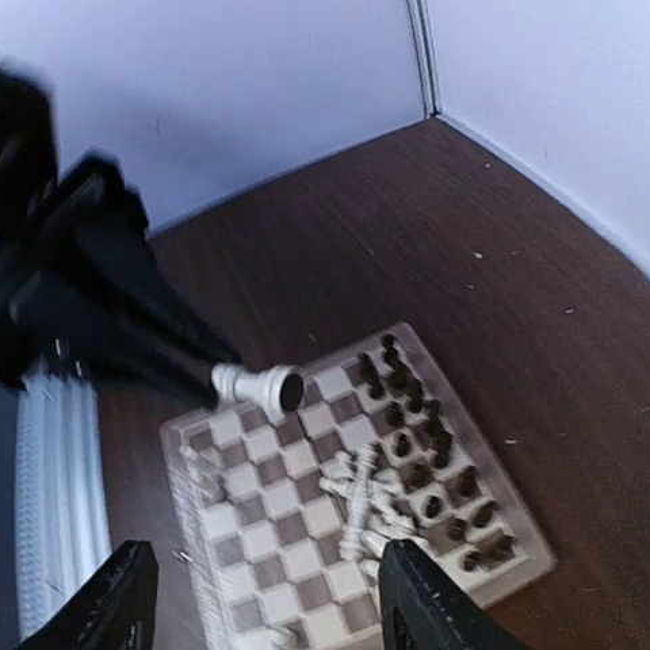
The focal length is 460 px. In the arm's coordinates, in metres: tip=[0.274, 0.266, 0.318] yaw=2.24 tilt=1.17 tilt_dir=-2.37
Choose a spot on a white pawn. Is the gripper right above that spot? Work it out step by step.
White pawn: pixel (274, 389)
Where the gripper would land: (364, 632)
Offset right in the image ≈ -0.001 m
Offset up in the image ≈ 0.060 m
Image right, in the arm's axes = (cos(yaw), sin(yaw)) = (cos(2.24), sin(2.24)) = (-0.620, 0.784)
Image up, in the arm's axes = (-sin(yaw), cos(yaw)) = (-0.784, -0.620)
Move = offset right × image right + offset up × image up = -0.001 × (-0.620, 0.784) + 0.060 × (-0.784, -0.620) = (-0.046, -0.038) m
Goal = tip + move = (0.274, 0.266) + (-0.046, -0.038) = (0.228, 0.228) m
Distance to move = √((-0.046)² + (-0.038)²) = 0.060 m
Lined up (within 0.02 m)? 0.060 ≥ 0.02, so no
